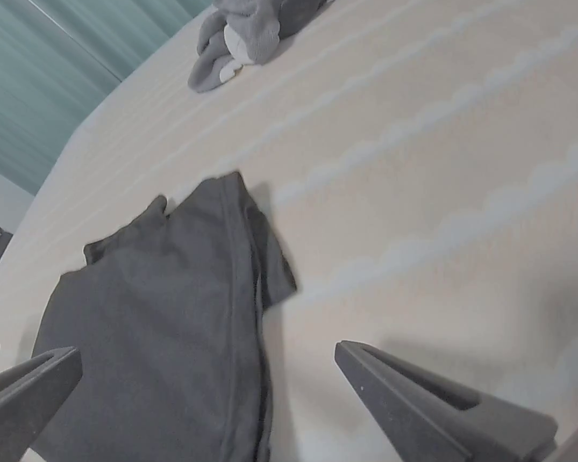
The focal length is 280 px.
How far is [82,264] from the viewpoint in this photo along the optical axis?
0.998ft

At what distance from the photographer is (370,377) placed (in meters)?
0.082

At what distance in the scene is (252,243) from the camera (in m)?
0.175

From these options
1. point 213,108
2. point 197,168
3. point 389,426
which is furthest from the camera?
point 213,108

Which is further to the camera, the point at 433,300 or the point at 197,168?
the point at 197,168

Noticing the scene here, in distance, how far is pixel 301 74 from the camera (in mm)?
269

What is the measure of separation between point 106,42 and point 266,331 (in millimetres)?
1777

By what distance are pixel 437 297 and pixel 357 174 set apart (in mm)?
88

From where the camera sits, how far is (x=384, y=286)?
0.140 meters

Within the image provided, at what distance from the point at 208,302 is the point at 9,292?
2.202ft

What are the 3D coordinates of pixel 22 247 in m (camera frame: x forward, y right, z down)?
(0.560, -0.749, 0.063)

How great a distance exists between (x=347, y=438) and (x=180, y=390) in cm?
9.6

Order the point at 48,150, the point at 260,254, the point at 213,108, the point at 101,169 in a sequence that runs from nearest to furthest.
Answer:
the point at 260,254
the point at 213,108
the point at 101,169
the point at 48,150

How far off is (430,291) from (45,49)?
6.616 ft

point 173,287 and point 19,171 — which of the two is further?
point 19,171

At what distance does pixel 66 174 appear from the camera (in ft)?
2.210

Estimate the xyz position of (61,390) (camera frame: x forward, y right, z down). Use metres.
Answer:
(0.062, -0.068, 0.054)

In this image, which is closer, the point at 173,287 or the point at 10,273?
the point at 173,287

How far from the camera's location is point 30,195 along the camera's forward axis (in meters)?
1.875

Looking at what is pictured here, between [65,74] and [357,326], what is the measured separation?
1997mm

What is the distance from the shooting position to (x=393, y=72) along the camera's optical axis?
0.680 ft

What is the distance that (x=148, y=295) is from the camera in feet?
0.632

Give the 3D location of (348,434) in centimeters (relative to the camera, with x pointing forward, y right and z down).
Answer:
(11.2, 3.1, 8.8)
